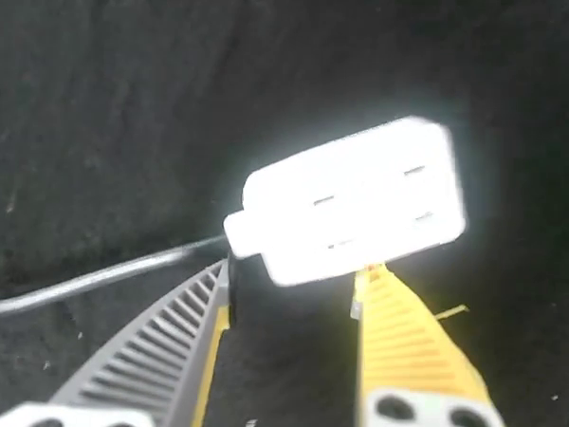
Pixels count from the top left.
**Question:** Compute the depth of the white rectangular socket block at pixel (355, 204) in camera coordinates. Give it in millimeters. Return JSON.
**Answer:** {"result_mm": 103}

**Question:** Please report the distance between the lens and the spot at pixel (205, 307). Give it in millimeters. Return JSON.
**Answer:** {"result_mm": 105}

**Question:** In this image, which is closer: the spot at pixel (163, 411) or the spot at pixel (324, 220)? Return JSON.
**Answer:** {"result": "spot at pixel (163, 411)"}

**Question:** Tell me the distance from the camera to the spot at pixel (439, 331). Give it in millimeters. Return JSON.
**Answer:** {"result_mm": 96}

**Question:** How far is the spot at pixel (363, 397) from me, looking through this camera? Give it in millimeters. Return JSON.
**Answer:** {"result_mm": 78}

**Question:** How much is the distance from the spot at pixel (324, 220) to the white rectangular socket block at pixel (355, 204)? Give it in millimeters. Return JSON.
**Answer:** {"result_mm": 8}

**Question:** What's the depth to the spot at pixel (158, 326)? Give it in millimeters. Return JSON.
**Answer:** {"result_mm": 98}

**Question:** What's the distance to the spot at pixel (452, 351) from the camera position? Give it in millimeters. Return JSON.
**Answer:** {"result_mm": 90}

